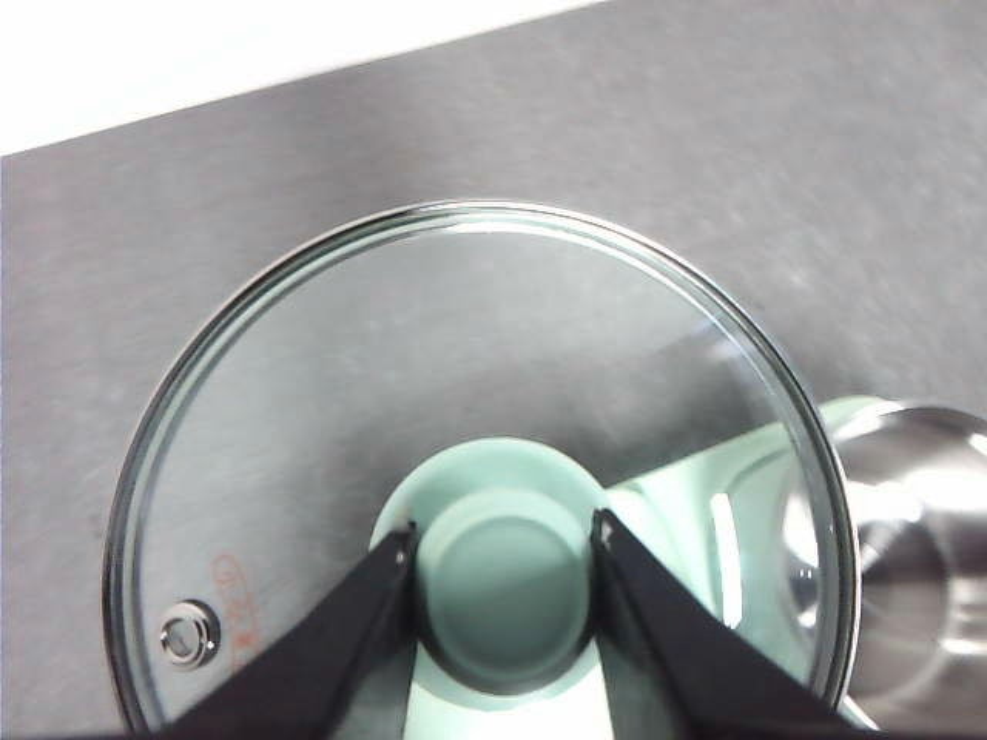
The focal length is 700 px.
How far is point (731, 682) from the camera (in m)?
0.073
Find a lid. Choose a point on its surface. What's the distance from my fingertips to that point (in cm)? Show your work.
Where the fingertips would meet: at (510, 539), depth ≈ 12.3 cm
Lid: at (426, 330), depth ≈ 47.9 cm
Forward = object depth − fingertip depth = 47.9 − 12.3 = 35.6 cm
Right of the fingertips ≈ -5.5 cm
Down from the fingertips ≈ -5.7 cm
Total distance = √(forward² + right² + down²) = √(35.6² + (-5.5)² + (-5.7)²) = 36.5 cm
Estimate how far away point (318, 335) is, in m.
0.473
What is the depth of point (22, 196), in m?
0.489
